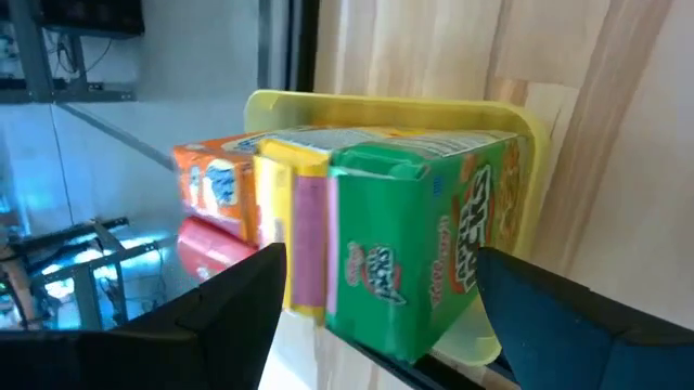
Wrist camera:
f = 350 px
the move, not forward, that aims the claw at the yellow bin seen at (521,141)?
The lateral and vertical move bringing the gripper in line with the yellow bin seen at (521,141) is 0.074 m right and 0.023 m up.
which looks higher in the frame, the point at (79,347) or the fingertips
The fingertips are higher in the frame.
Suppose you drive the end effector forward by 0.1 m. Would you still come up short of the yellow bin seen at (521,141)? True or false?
False.
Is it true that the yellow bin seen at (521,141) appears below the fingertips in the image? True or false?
False.
